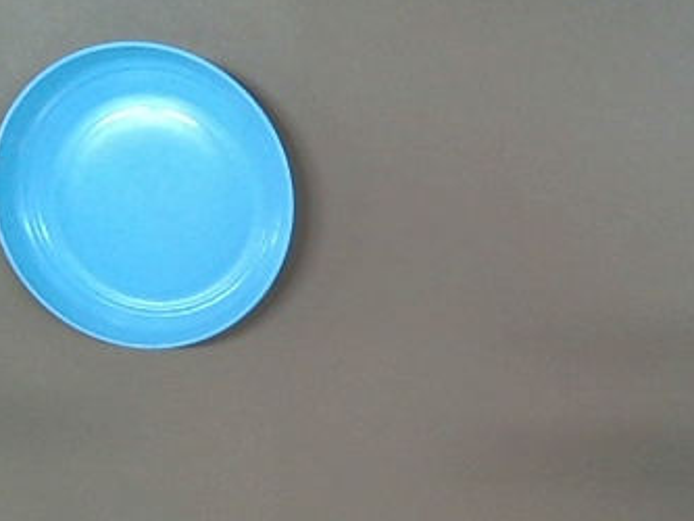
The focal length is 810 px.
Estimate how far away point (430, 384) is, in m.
0.574
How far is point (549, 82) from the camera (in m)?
0.525
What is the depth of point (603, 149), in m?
0.535
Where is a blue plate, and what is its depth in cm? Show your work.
Location: (138, 176)
Endpoints: (141, 42), (141, 346)
Size in pixels = 346 - 42 = 304 px
Physical size ≈ 19.8 cm
Depth = focal length · physical size / size in pixels = 810 · 19.8 / 304 = 52.8 cm
